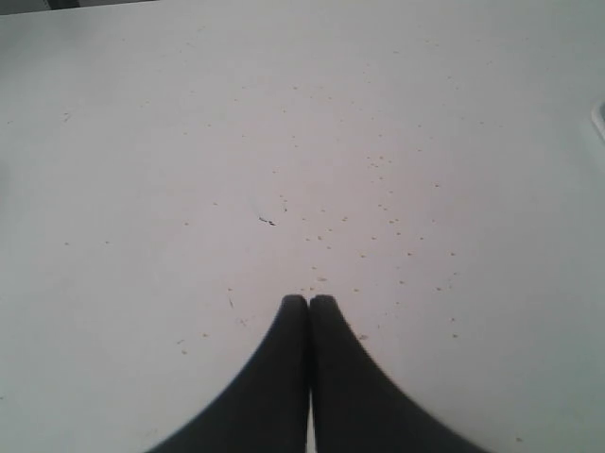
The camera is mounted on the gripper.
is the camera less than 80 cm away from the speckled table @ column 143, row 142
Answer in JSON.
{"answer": true}

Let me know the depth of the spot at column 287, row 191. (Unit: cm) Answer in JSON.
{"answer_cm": 35.0}

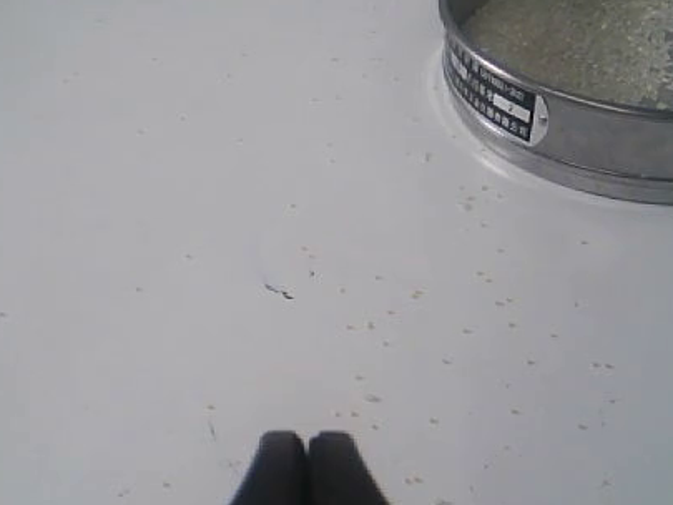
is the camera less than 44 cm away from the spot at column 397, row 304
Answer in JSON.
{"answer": true}

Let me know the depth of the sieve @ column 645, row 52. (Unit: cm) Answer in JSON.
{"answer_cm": 43.3}

